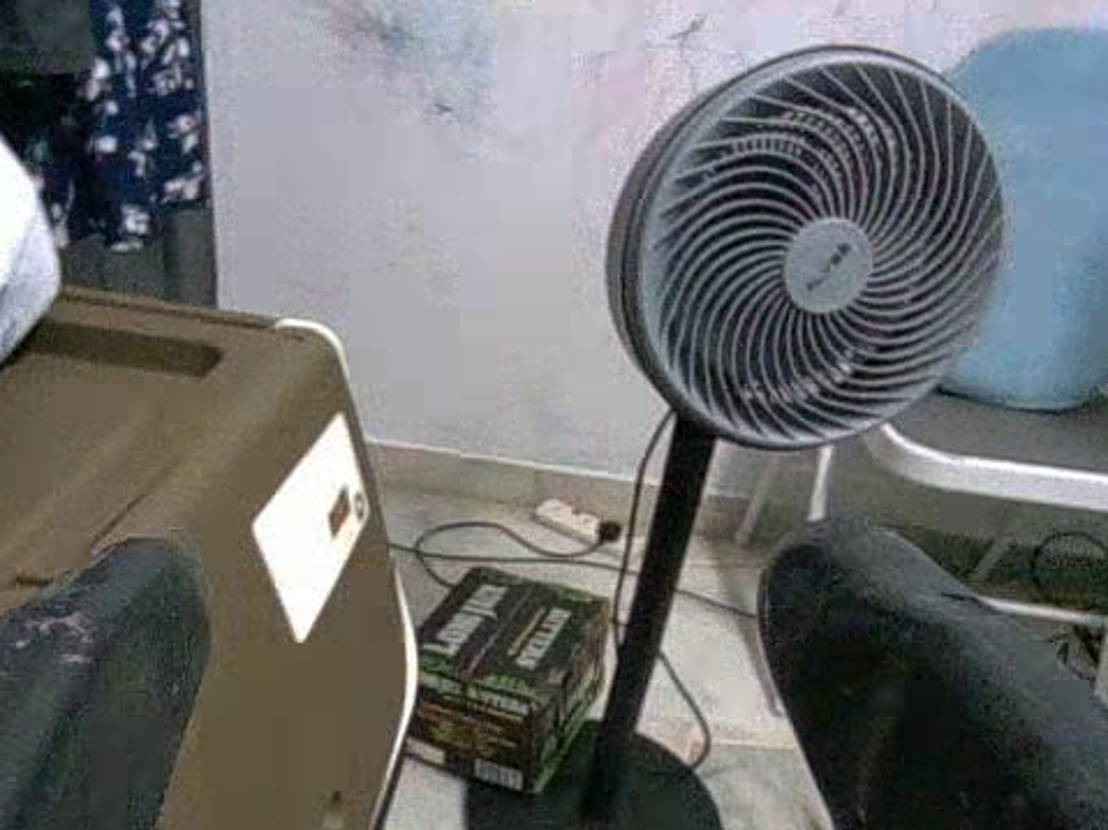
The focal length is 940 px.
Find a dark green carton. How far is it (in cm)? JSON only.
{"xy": [510, 678], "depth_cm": 102.1}
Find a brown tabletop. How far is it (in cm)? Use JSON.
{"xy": [54, 475], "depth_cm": 29.8}
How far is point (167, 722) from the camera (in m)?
0.090
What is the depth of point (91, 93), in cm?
87.3
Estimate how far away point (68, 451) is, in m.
0.313
